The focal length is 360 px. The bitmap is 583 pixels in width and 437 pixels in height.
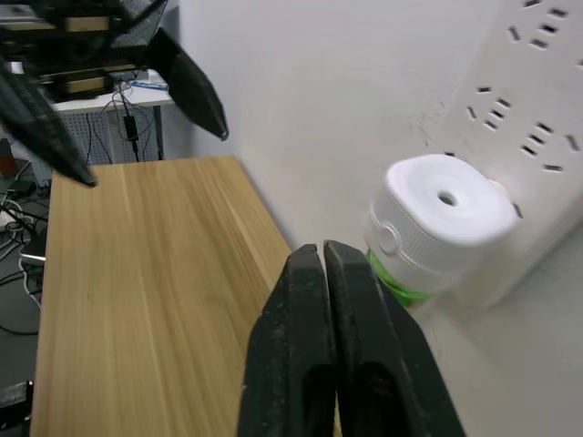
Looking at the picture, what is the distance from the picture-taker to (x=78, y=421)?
0.935ft

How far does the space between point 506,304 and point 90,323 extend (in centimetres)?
35.9

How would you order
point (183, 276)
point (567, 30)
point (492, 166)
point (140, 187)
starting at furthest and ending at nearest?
point (140, 187)
point (183, 276)
point (492, 166)
point (567, 30)

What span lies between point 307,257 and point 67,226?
18.16 inches

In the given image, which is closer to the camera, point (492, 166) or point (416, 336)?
point (416, 336)

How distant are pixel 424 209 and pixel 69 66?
0.189 metres

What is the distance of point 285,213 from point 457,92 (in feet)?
1.058

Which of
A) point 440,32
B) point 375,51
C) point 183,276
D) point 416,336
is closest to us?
point 416,336

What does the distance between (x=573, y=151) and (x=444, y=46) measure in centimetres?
10.7

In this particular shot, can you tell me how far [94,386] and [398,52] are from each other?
36.6 centimetres

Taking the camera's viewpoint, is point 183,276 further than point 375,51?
Yes

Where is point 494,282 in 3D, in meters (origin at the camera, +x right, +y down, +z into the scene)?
(0.099, 0.033, 0.172)

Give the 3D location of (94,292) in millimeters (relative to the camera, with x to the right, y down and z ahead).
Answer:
(-212, 84, 377)

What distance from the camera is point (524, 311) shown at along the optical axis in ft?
0.602

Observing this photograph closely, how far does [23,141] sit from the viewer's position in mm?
141

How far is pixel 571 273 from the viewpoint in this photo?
0.166 meters

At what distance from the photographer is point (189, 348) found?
34.6 cm

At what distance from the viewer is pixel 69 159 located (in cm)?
14.5

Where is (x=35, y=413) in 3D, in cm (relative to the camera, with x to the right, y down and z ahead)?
(-20.9, 16.2, 28.5)

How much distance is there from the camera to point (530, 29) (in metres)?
0.146

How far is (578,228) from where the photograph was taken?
0.164 metres

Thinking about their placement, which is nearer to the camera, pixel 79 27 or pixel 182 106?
pixel 79 27

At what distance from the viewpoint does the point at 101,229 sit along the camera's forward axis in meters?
0.449
